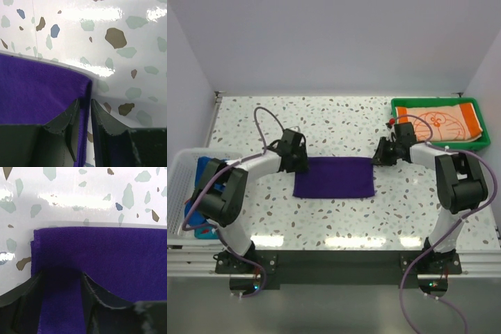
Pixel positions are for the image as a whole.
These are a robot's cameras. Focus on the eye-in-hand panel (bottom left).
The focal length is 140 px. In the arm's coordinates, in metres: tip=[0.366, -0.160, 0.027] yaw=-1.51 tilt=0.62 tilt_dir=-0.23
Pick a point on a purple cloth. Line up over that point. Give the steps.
Purple cloth: at (112, 254)
Going straight down, the gripper lands at: (62, 274)
Gap right in the picture ≈ 0.058 m
Gap up in the picture ≈ 0.019 m
Picture right, in the arm's axes = (cos(yaw), sin(yaw)) = (cos(-1.51), sin(-1.51)) = (0.061, -0.998)
Picture up, in the arm's axes = (-sin(yaw), cos(yaw)) = (0.998, 0.061)
Move = gap right · picture right + gap up · picture up = 0.058 · (0.061, -0.998) + 0.019 · (0.998, 0.061) = (0.022, -0.057) m
New position = tip + move = (0.366, -0.160) + (0.022, -0.057) = (0.388, -0.217) m
Length of the move = √(0.022² + (-0.057)²) = 0.061 m
Lined up already (within 0.02 m)? 0.061 ≥ 0.02, so no
